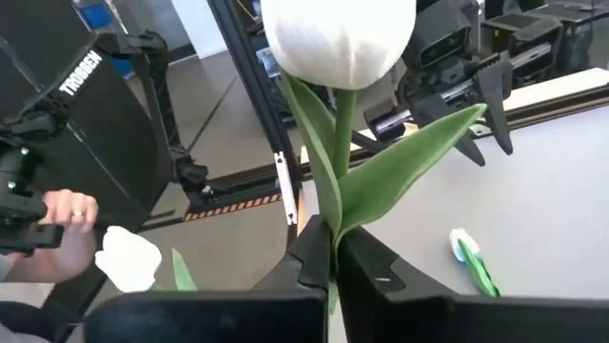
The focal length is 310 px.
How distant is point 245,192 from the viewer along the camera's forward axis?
0.738m

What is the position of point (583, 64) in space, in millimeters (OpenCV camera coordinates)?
(1656, -649, 1818)

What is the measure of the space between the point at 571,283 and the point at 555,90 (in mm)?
482

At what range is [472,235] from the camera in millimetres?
464

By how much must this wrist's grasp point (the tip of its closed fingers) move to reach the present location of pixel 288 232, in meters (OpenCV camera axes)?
(-0.044, 0.098, 0.496)

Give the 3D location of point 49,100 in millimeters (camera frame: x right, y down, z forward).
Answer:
(-367, -104, 437)

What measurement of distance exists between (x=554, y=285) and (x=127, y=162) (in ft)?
8.547

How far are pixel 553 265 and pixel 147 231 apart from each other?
2377mm

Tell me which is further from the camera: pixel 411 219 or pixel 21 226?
pixel 411 219

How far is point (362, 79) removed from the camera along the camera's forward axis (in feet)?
0.278

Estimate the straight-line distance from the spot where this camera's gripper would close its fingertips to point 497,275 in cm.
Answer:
40.3

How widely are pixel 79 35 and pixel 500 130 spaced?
2894mm

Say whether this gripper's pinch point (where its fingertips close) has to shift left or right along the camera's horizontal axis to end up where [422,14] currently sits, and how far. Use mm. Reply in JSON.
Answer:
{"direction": "right", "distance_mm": 91}

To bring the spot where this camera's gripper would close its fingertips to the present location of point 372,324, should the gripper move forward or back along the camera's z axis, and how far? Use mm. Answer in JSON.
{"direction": "back", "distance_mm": 45}

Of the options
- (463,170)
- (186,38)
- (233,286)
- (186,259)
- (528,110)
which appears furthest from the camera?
(186,38)

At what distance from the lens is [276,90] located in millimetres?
580

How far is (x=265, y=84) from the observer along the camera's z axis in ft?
1.856

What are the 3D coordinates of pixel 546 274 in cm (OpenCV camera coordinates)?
(30.7, 13.0, 38.9)

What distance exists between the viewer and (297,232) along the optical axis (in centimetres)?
59.7

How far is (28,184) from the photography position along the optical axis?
39.8 cm

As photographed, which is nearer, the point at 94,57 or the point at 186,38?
the point at 94,57

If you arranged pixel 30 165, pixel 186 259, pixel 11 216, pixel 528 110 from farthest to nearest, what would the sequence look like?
pixel 186 259 > pixel 528 110 > pixel 30 165 > pixel 11 216

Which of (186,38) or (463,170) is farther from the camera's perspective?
(186,38)

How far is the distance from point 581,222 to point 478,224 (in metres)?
0.129

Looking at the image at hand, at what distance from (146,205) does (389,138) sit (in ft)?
8.184

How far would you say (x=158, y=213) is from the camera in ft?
7.748

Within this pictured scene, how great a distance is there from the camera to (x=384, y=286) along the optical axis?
0.199 ft
